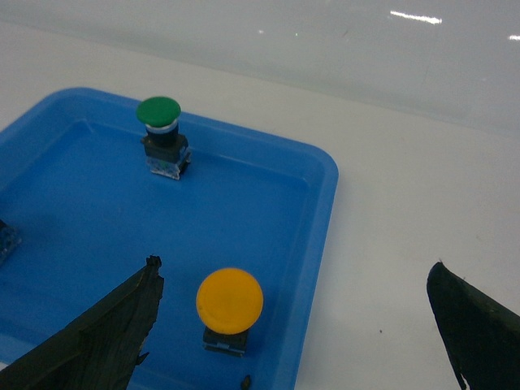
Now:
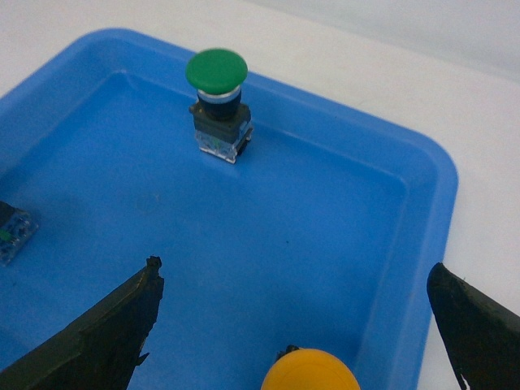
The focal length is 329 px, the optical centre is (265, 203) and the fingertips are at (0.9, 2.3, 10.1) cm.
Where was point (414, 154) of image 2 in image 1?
[309, 160]
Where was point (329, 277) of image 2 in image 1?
[254, 250]
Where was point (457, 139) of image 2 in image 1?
[343, 148]
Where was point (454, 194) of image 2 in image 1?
[335, 183]
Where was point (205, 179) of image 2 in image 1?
[156, 193]
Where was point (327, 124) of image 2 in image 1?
[246, 146]
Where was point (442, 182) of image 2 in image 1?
[327, 177]
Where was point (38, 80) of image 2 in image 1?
[12, 131]
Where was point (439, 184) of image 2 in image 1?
[325, 178]
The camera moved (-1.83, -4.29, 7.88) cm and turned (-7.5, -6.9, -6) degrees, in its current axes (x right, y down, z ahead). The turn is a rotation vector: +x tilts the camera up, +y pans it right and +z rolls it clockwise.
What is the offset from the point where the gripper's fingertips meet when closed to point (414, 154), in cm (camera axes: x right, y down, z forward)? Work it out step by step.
Same point in image 1: (309, 160)
Lens distortion: small
Corrected for the turn = (309, 160) rotated by (7.5, 6.9, 6) degrees = (359, 121)
Parallax in x = 359 − 414 = -55 px
Pixels from centre = 359 − 265 = 94 px
Depth = (focal length × move right − pixels from centre × move ahead) ÷ parallax = (329 × (-1.83) − 94 × 7.88) ÷ (-55) = (-602.07 − 740.72) ÷ (-55) = -1342.79 ÷ (-55) = 24.4 cm
Right of the camera = (x − centre x) × depth ÷ focal length = (414 − 265) × 24.4 ÷ 329 = 11.1 cm
Down from the camera = (y − centre y) × depth ÷ focal length = (154 − 203) × 24.4 ÷ 329 = -3.6 cm
Offset = (right, down, depth) − fingertips = (11.1, -3.6, 24.4) − (0.9, 2.3, 10.1) = (10.2, -5.9, 14.3) cm
Between the fingers? no
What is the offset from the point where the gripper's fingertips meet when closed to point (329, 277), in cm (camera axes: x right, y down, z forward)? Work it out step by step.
Same point in image 1: (254, 250)
Lens distortion: small
Corrected for the turn = (254, 250) rotated by (7.5, 6.9, 6) degrees = (291, 207)
Parallax in y = 207 − 277 = -70 px
Pixels from centre = 207 − 203 = 4 px
Depth = (focal length × move down − pixels from centre × move ahead) ÷ parallax = (329 × (-4.29) − 4 × 7.88) ÷ (-70) = (-1411.41 − 31.52) ÷ (-70) = -1442.93 ÷ (-70) = 20.6 cm
Right of the camera = (x − centre x) × depth ÷ focal length = (329 − 265) × 20.6 ÷ 329 = 4.0 cm
Down from the camera = (y − centre y) × depth ÷ focal length = (277 − 203) × 20.6 ÷ 329 = 4.6 cm
Offset = (right, down, depth) − fingertips = (4.0, 4.6, 20.6) − (0.9, 2.3, 10.1) = (3.1, 2.3, 10.5) cm
Between the fingers? no
